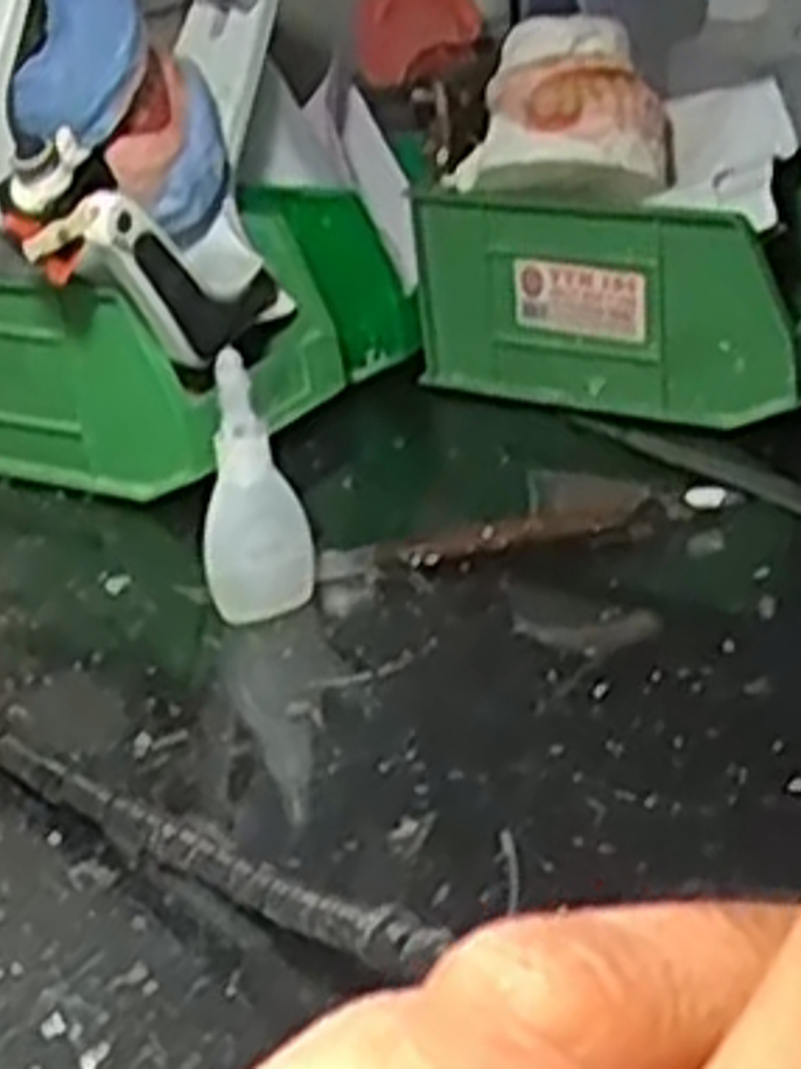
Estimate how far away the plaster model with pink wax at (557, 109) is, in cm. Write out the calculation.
Edge pixels: (445, 179), (669, 179)
Physical size ≈ 9.0 cm
Apparent size = 669 − 445 = 224 px
Focal length ≈ 1640 px
Distance from the camera = focal length × physical size / apparent size = 1640 × 9.0 / 224 = 65.9 cm
